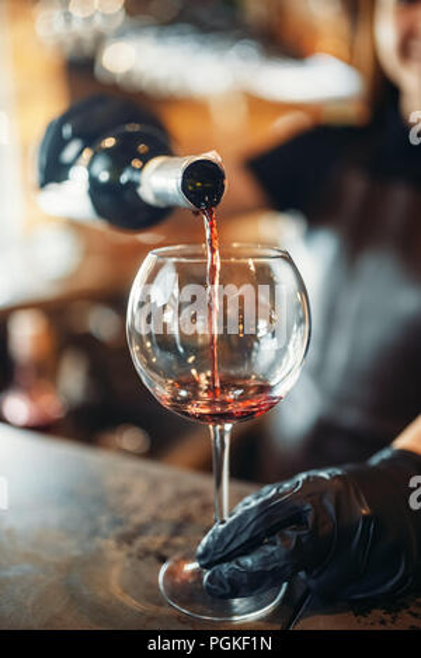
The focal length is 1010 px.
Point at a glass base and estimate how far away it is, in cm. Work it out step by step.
Location: (205, 605)
Endpoints: (159, 580), (271, 611)
Size in pixels = sqrt((271 - 159)^2 + (611 - 580)^2) = 116 px
Real size ≈ 6.1 cm
Depth = focal length * real size / size in pixels = 1010 * 6.1 / 116 = 53.1 cm
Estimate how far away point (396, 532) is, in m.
0.525
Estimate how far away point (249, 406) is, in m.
0.544
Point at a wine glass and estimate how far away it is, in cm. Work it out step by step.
Location: (218, 368)
Endpoints: (209, 618), (223, 247)
Size in pixels = sqrt((223 - 209)^2 + (618 - 247)^2) = 371 px
Real size ≈ 20.0 cm
Depth = focal length * real size / size in pixels = 1010 * 20.0 / 371 = 54.4 cm
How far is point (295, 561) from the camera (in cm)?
50.8
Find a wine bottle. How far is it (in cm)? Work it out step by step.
Location: (121, 169)
Endpoints: (39, 155), (223, 187)
Size in pixels = sqrt((223 - 39)^2 + (187 - 155)^2) = 187 px
Real size ≈ 12.7 cm
Depth = focal length * real size / size in pixels = 1010 * 12.7 / 187 = 68.6 cm
